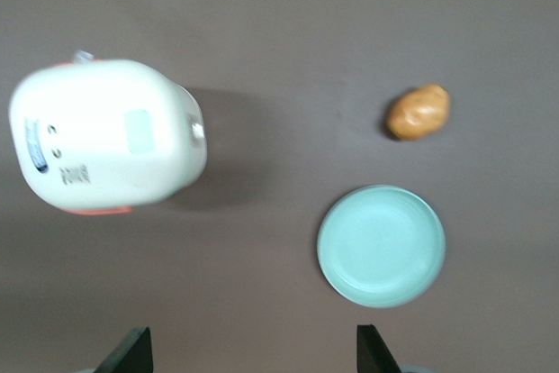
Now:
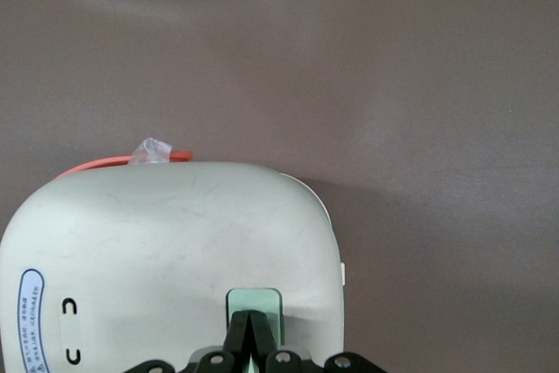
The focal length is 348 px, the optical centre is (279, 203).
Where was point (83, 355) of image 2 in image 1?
[62, 152]
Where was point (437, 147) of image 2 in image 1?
[264, 61]
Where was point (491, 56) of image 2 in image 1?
[289, 3]
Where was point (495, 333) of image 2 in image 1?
[306, 170]
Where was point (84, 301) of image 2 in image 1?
[58, 126]
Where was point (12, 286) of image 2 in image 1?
[19, 125]
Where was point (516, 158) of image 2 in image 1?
[308, 64]
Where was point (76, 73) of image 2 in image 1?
[23, 22]
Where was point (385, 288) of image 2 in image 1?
[242, 150]
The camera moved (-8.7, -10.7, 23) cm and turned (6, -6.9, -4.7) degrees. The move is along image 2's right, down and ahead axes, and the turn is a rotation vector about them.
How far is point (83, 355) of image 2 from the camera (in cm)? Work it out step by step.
Same point in image 1: (62, 152)
Lens distortion: small
With the camera's turn undone = (62, 152) rotated by (-6, 6.9, 4.7) degrees = (121, 176)
Shift in y = 176 - 355 = -179 px
Pixels from centre = 176 - 203 = -27 px
Depth = (focal length · move down - pixels from centre · move ahead) / shift = (348 · (-10.7) - (-27) · 23) / (-179) = (-3723.6 - (-621)) / (-179) = -3102.6 / (-179) = 17.3 cm
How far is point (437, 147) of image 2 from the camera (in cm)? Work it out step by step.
Same point in image 1: (264, 61)
Lens distortion: small
With the camera's turn undone = (264, 61) rotated by (-6, 6.9, 4.7) degrees = (316, 102)
Shift in x = 316 - 437 = -121 px
Pixels from centre = 316 - 279 = 37 px
Depth = (focal length · move right - pixels from centre · move ahead) / shift = (348 · (-8.7) - 37 · 23) / (-121) = (-3027.6 - 851) / (-121) = -3878.6 / (-121) = 32.1 cm
